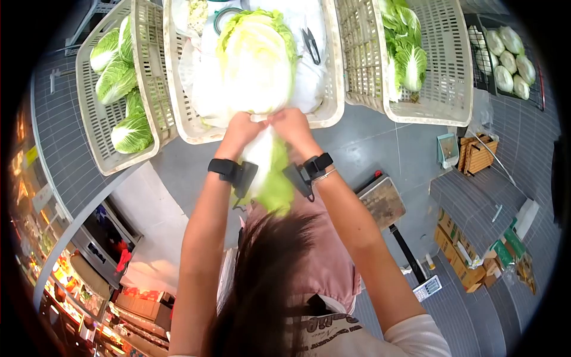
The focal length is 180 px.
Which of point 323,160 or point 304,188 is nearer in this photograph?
point 323,160

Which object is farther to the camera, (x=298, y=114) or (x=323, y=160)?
(x=298, y=114)

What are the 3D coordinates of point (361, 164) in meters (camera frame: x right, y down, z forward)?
(0.554, -0.131, 1.266)

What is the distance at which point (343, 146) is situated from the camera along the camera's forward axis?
1219 mm

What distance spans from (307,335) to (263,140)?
1.219 feet

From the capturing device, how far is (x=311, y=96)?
0.42m

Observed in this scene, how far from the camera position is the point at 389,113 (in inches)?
15.35

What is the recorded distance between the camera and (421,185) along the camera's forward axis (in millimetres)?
1396

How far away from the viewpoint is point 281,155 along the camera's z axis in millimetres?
382

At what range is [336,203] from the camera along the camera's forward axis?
30.7 cm

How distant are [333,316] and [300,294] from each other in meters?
0.14

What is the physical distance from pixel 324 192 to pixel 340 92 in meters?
0.24

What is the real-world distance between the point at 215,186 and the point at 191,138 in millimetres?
231

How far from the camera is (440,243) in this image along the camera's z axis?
1.80 m

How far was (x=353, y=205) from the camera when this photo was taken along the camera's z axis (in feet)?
0.97

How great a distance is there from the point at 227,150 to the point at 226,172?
0.04 meters

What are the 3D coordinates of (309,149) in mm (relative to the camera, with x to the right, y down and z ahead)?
(41, -56, 313)

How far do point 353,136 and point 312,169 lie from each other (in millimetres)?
1003

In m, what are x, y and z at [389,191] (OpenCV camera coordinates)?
(0.771, 0.072, 1.210)

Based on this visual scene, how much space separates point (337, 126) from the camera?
1.15 metres
